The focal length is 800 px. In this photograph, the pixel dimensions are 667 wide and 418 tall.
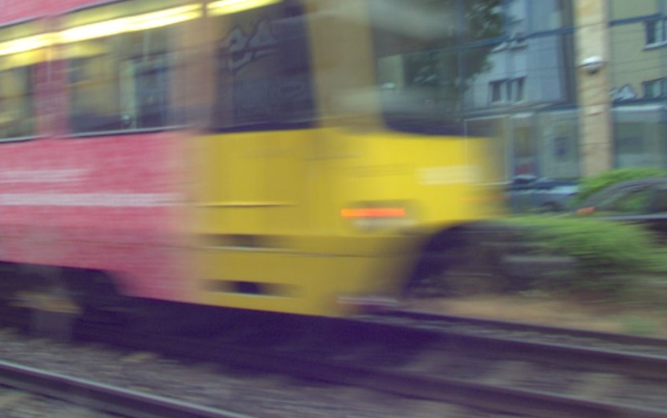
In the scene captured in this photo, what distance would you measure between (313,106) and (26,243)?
10.7ft

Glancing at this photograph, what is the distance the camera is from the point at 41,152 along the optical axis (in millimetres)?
6925

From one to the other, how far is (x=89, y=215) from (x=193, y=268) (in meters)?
1.19

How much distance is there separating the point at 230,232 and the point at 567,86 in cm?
313

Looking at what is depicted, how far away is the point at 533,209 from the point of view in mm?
5416

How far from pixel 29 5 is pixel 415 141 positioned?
13.1ft

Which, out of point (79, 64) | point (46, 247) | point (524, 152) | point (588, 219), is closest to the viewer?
point (524, 152)

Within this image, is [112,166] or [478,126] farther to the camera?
[112,166]

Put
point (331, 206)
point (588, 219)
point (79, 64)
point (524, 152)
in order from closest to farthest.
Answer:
point (524, 152) → point (331, 206) → point (588, 219) → point (79, 64)

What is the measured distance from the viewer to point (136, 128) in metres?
6.28

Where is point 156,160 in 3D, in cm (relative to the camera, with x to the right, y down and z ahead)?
(-140, -37, 624)

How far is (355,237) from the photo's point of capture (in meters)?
5.61

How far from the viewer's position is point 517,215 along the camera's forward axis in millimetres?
5354

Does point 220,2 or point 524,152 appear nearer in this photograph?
point 524,152

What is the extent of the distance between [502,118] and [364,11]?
1123 mm

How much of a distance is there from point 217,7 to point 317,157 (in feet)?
11.8

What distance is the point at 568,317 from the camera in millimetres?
7895

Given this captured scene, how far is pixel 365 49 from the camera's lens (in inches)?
210

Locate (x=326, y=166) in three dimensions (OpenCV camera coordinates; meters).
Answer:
(-0.06, -0.28, 5.51)

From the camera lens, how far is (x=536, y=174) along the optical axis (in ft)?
18.8

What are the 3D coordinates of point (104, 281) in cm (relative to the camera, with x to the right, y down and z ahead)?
(-202, 64, 694)

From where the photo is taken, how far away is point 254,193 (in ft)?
19.0
